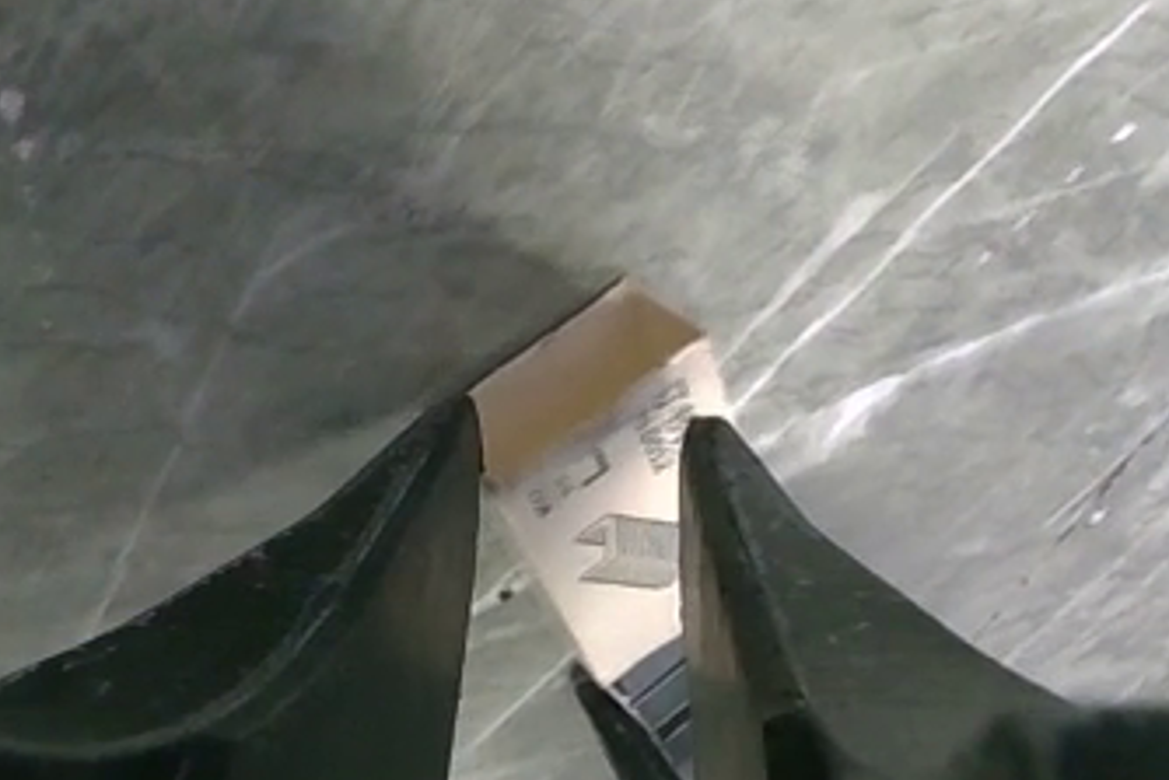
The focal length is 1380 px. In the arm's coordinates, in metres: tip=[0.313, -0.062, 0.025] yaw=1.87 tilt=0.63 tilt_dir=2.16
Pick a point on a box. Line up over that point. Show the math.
Box: at (586, 407)
Where the gripper would land: (555, 411)
Gap right in the picture ≈ 0.004 m
Gap up in the picture ≈ -0.001 m
Picture right, in the arm's axes = (cos(yaw), sin(yaw)) = (cos(1.87), sin(1.87)) = (-0.295, 0.956)
Picture up, in the arm's axes = (-sin(yaw), cos(yaw)) = (-0.956, -0.295)
Move = gap right × picture right + gap up × picture up = 0.004 × (-0.295, 0.956) + (-0.001) × (-0.956, -0.295) = (0.000, 0.004) m
Goal = tip + move = (0.313, -0.062) + (0.000, 0.004) = (0.313, -0.058) m
Length of the move = √(0.000² + 0.004²) = 0.004 m
Already lined up (within 0.02 m)? 0.004 < 0.02, so yes
